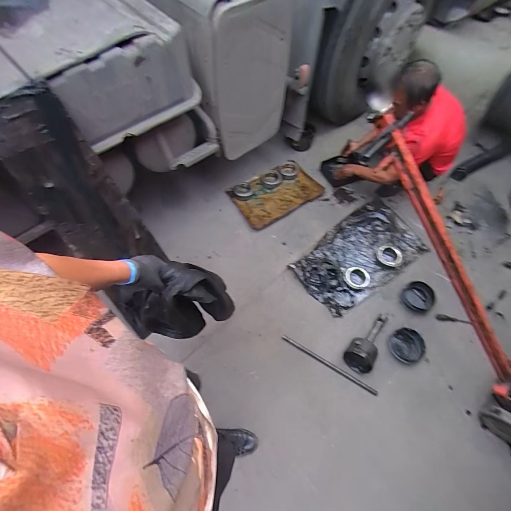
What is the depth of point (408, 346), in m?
1.346
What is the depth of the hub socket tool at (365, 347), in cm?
134.3
